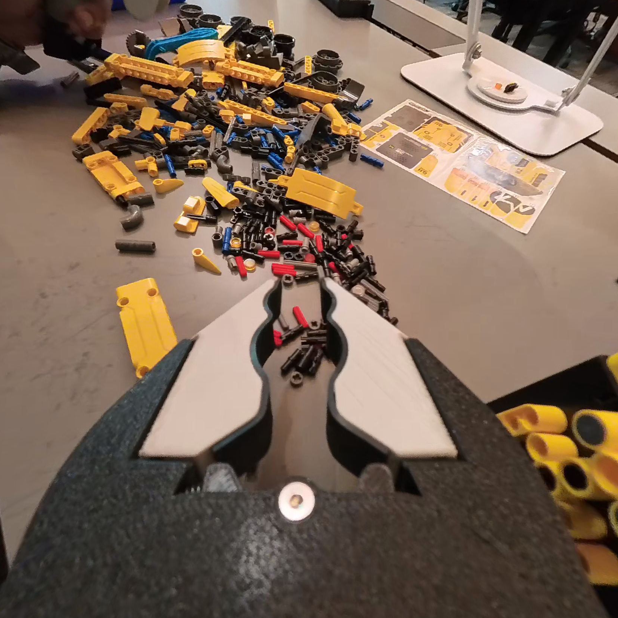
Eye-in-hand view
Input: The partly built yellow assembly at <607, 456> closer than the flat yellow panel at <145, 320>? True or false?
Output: true
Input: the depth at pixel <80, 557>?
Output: roughly 4.7 cm
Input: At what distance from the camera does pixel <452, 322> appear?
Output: roughly 20.6 cm
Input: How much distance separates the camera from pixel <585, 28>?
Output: roughly 267.4 cm
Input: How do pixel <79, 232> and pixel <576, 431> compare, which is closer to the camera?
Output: pixel <576, 431>
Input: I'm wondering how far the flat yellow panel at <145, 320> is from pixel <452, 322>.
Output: roughly 19.4 cm
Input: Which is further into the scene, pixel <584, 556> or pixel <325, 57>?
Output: pixel <325, 57>
